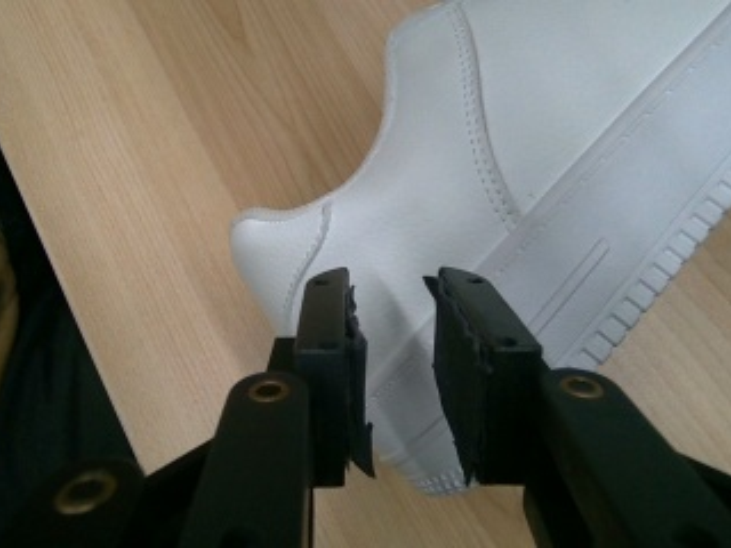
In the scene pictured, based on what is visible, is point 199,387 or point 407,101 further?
point 199,387

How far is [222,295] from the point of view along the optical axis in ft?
0.669

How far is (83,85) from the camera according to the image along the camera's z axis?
22.6 centimetres

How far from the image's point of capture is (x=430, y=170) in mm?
125

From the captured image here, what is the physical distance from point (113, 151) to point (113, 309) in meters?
0.071

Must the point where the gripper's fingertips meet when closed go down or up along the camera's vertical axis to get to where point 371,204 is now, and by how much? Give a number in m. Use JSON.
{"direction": "up", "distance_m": 0.024}

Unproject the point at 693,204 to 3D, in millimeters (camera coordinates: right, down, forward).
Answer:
(76, -16, 117)

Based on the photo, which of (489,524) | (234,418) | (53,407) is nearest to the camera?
(234,418)

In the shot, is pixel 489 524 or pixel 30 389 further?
pixel 30 389

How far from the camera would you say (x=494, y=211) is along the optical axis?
4.78 inches

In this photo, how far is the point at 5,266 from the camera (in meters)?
0.273

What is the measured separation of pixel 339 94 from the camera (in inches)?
8.74

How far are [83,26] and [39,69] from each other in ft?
0.096

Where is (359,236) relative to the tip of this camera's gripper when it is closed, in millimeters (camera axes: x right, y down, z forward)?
(-7, -16, 14)

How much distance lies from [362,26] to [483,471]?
0.212 m

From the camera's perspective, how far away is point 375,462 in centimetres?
19.0

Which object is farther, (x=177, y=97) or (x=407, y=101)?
(x=177, y=97)

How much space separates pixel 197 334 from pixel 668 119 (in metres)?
0.174

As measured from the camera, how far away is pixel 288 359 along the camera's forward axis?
84mm

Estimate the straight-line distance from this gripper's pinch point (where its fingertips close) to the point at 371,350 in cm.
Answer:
1.6

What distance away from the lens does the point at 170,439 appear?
7.59 inches

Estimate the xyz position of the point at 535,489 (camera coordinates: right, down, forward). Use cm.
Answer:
(2.5, 3.2, 7.3)

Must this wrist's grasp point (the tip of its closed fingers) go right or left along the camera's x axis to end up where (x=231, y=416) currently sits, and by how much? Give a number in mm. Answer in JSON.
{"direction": "left", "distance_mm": 23}

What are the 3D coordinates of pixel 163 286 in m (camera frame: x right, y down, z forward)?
(-0.085, 0.005, 0.205)

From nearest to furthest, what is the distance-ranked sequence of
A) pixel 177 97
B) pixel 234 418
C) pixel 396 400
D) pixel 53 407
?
pixel 234 418 < pixel 396 400 < pixel 177 97 < pixel 53 407

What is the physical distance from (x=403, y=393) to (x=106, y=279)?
0.501ft
